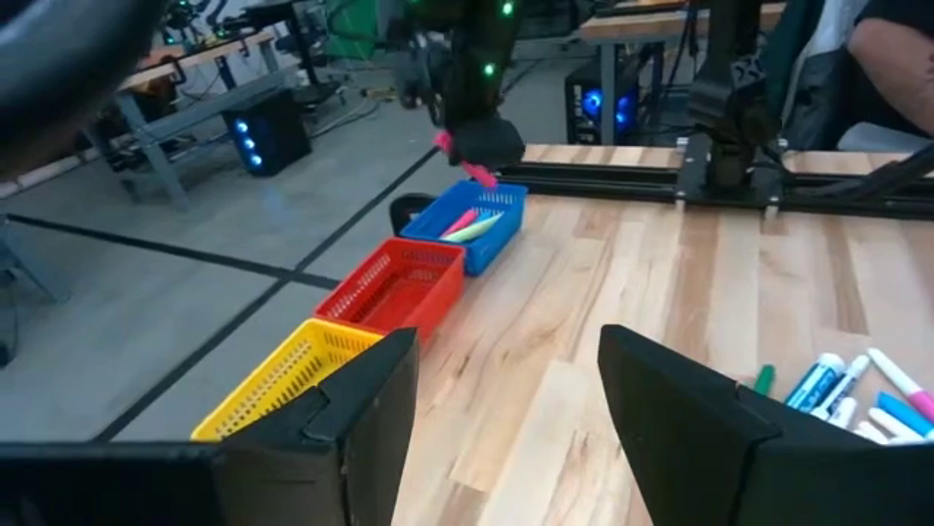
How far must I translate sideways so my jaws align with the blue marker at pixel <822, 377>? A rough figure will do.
273 mm right
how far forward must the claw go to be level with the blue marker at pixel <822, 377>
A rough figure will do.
229 mm
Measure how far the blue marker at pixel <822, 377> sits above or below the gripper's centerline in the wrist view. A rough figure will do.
157 mm down
